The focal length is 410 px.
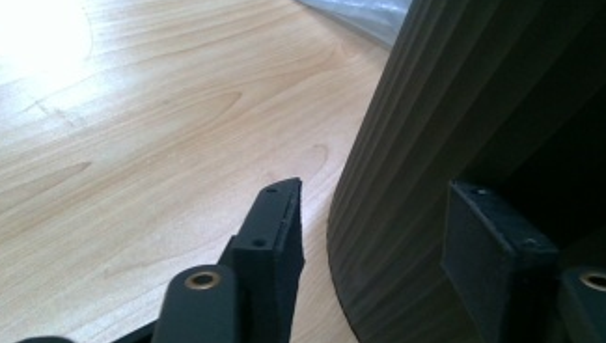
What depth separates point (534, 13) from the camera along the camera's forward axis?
0.071 metres

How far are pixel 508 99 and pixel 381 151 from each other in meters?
0.071

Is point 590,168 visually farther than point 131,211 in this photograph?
No

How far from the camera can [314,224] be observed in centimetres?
22.2

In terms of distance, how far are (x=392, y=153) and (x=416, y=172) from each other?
0.019 meters

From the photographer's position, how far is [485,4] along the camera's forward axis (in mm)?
79

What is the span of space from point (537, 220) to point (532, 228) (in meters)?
0.012

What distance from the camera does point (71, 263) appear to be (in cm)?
18.4

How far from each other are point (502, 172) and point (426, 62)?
0.034 meters

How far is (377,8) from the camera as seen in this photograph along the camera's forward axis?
32.0 centimetres

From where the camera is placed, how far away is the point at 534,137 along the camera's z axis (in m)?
0.077

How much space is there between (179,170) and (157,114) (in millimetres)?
42

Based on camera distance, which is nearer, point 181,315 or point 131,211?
point 181,315

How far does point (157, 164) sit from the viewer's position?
22.3 cm

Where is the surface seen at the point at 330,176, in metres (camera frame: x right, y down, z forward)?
(0.017, 0.003, 0.245)

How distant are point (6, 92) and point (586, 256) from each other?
27.0 cm

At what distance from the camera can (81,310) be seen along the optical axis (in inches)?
6.84

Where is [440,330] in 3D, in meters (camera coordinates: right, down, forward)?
(0.047, 0.054, 0.131)

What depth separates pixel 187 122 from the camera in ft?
0.802

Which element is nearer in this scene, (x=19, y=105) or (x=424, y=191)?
(x=424, y=191)

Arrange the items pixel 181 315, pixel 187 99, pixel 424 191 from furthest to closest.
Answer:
1. pixel 187 99
2. pixel 424 191
3. pixel 181 315

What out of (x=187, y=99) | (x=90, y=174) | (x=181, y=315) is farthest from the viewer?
(x=187, y=99)

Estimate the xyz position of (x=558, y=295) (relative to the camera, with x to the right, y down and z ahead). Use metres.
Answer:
(0.044, 0.021, 0.065)
